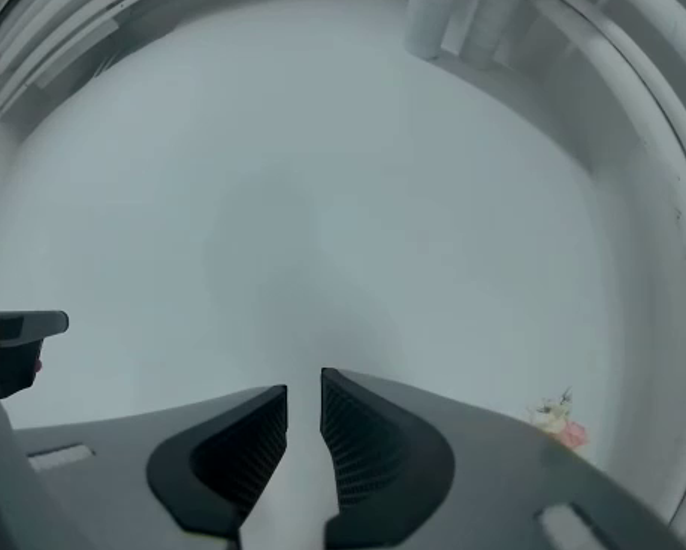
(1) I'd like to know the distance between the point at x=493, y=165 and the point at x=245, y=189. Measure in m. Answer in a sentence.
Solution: The straight-line distance between the point at x=493, y=165 and the point at x=245, y=189 is 0.627 m.
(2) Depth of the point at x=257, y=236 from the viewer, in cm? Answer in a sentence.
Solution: Along the camera's viewing axis, the point at x=257, y=236 is 45.0 cm out.
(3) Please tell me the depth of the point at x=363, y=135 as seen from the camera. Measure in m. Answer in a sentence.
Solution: The point at x=363, y=135 is at a depth of 0.507 m.
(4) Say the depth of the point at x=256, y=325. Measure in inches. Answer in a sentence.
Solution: The camera sees the point at x=256, y=325 at a depth of 16.5 in.
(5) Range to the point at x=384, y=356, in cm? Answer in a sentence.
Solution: In this image, the depth of the point at x=384, y=356 is roughly 42.5 cm.
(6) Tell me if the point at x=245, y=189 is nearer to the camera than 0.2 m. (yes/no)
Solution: No
